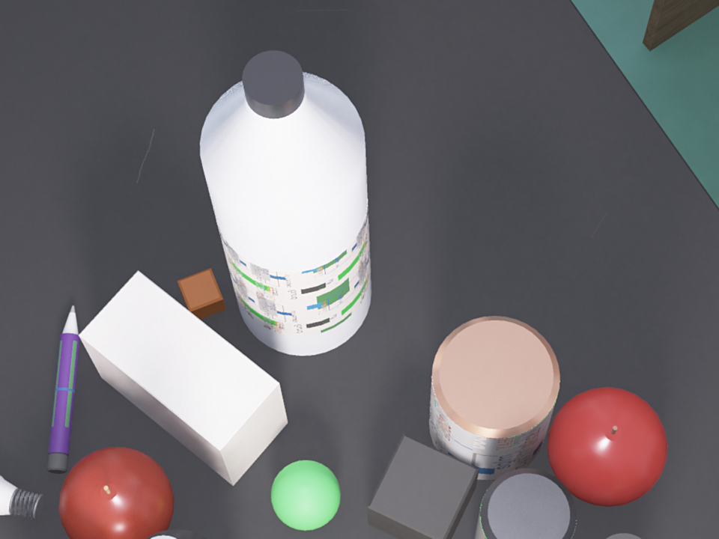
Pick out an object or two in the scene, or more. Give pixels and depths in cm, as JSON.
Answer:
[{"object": "marker", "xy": [64, 397], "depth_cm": 112.6}, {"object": "box", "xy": [186, 377], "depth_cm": 104.9}]

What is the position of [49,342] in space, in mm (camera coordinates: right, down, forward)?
(-201, 47, 1152)

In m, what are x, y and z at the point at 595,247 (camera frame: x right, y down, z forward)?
(0.156, -0.015, 1.167)

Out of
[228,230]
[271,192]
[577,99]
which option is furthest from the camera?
[577,99]

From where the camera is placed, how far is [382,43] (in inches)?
48.15

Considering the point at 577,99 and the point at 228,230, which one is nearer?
the point at 228,230

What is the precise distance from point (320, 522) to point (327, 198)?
246 millimetres

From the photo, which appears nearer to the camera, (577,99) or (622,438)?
(622,438)

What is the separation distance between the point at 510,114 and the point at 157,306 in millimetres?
292

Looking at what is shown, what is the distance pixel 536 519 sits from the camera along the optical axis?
96.9 centimetres

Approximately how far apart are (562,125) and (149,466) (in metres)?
0.365

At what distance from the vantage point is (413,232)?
3.851 feet

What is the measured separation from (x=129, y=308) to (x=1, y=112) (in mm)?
223

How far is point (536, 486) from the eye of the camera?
3.201ft

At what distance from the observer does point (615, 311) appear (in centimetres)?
115.2

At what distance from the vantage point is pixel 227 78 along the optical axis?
121.6cm

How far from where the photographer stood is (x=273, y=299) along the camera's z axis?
1048 millimetres

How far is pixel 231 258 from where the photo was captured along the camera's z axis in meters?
1.033
